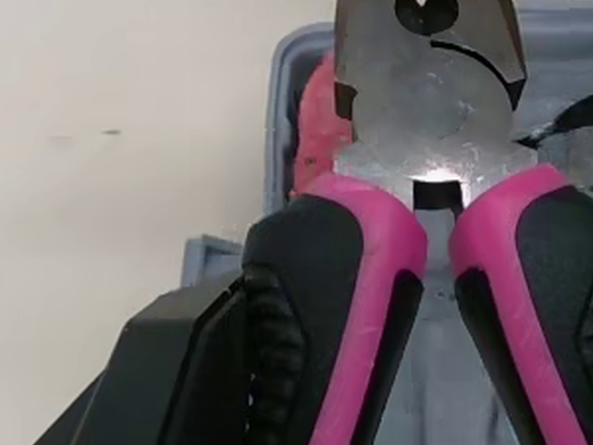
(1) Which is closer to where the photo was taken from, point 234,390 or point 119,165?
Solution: point 234,390
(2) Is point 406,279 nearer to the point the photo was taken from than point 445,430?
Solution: yep
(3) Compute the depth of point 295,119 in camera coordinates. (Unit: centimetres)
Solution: around 25.0cm
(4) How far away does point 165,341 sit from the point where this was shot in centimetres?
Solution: around 7.0cm
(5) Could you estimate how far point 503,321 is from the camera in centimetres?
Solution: around 8.2cm
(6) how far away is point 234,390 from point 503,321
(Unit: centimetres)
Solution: around 2.9cm
